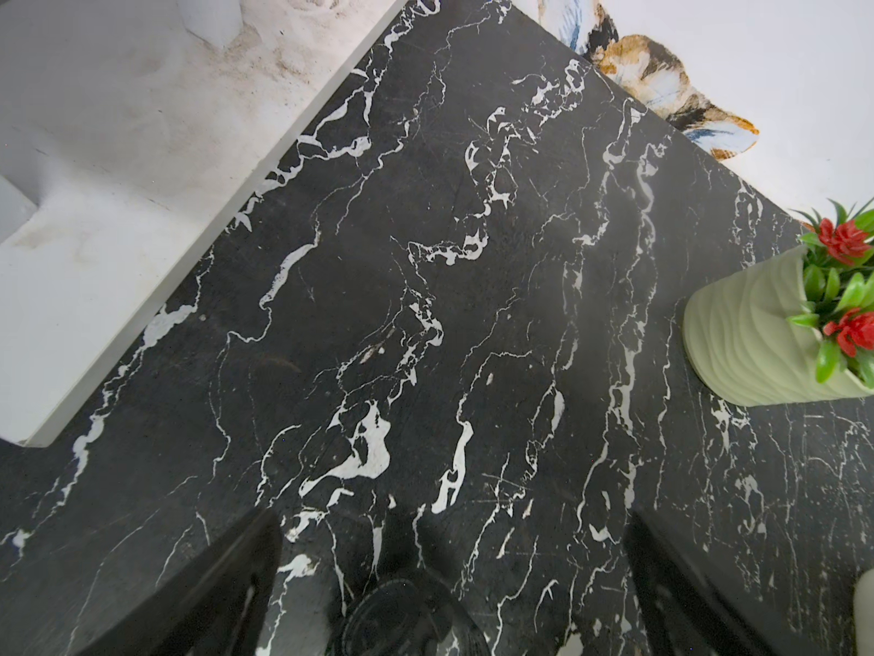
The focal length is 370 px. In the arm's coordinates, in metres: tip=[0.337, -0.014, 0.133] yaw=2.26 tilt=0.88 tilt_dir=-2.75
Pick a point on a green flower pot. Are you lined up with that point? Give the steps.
Green flower pot: at (752, 353)
Where the gripper would land if lowered vertically: (382, 494)
Gap right in the picture ≈ 0.242 m
Gap up in the picture ≈ 0.082 m
Picture right, in the arm's axes = (cos(yaw), sin(yaw)) = (cos(2.26), sin(2.26)) = (-0.636, 0.772)
Picture up, in the arm's axes = (-sin(yaw), cos(yaw)) = (-0.772, -0.636)
Move = gap right · picture right + gap up · picture up = 0.242 · (-0.636, 0.772) + 0.082 · (-0.772, -0.636) = (-0.217, 0.135) m
New position = tip + move = (0.337, -0.014) + (-0.217, 0.135) = (0.120, 0.121) m
Distance to move = √((-0.217)² + 0.135²) = 0.256 m
Lined up (within 0.02 m)? 0.256 ≥ 0.02, so no
